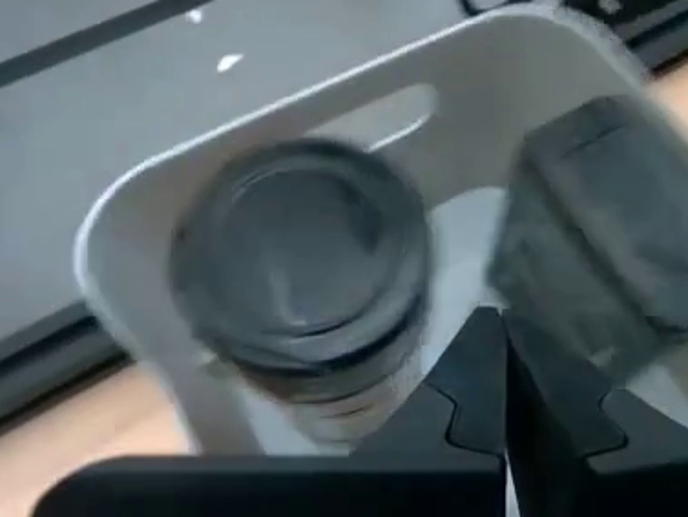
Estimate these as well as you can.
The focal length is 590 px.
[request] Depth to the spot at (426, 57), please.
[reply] 15.1 centimeters.
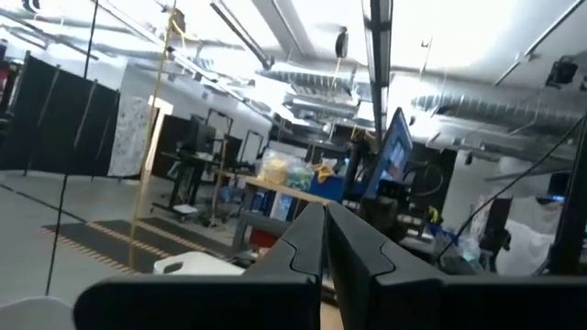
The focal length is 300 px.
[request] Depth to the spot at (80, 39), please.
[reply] 487.6 centimeters.
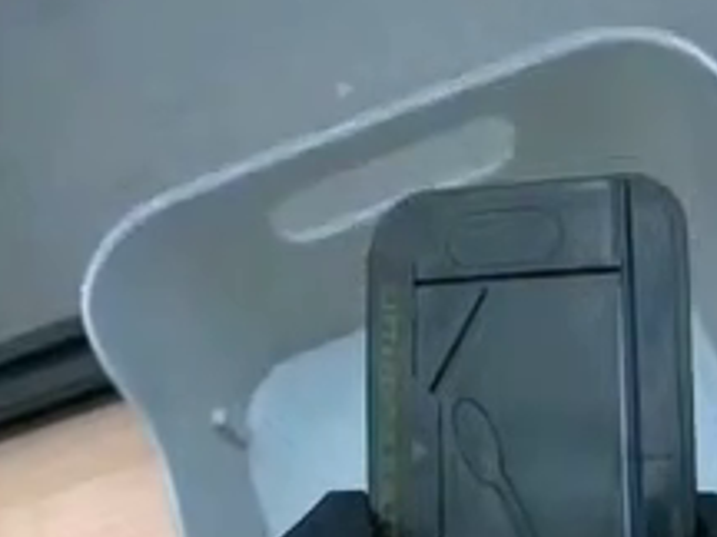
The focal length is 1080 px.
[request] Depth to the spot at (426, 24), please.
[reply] 137.4 centimeters.
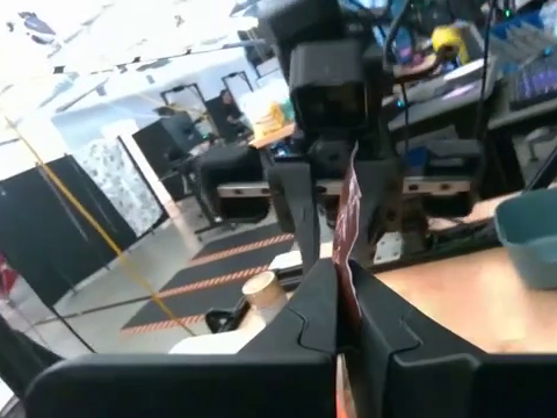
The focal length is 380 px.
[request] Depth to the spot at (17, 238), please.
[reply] 436.0 centimeters.
